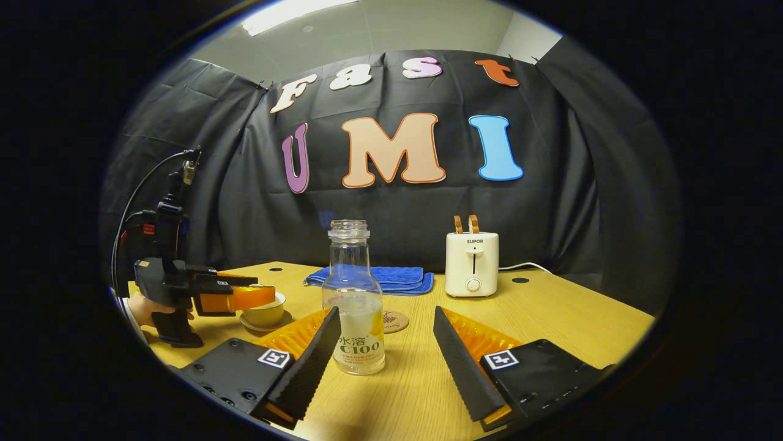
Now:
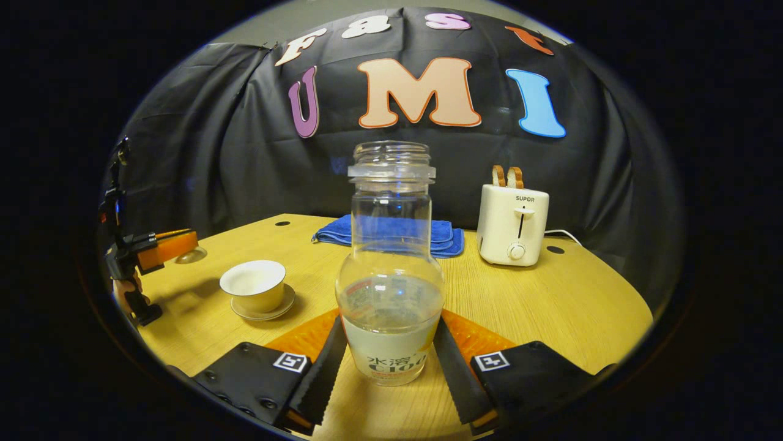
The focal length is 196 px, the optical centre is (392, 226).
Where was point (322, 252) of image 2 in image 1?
[312, 292]
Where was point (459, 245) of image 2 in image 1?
[427, 285]
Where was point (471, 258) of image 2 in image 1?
[439, 294]
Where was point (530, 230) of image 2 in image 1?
[483, 266]
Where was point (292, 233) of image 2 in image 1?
[285, 278]
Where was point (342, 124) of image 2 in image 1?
[328, 182]
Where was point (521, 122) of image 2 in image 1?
[481, 171]
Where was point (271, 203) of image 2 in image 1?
[264, 251]
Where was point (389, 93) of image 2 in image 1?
[367, 154]
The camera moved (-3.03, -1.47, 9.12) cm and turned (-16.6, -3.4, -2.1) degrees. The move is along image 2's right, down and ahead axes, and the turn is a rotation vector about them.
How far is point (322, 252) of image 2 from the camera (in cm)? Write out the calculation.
Same point in image 1: (312, 292)
Lens distortion: too large to triangulate
Depth by eye ≈ 41.7 cm
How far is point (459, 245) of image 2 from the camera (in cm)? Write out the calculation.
Same point in image 1: (427, 285)
Lens distortion: too large to triangulate
Depth by eye ≈ 41.7 cm
